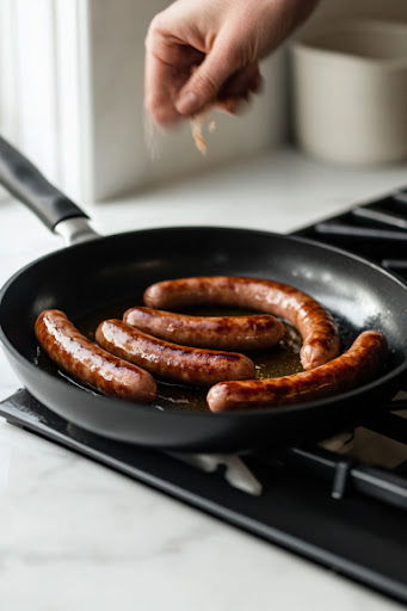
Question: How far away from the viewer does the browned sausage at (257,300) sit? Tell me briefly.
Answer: 102.0 cm, roughly.

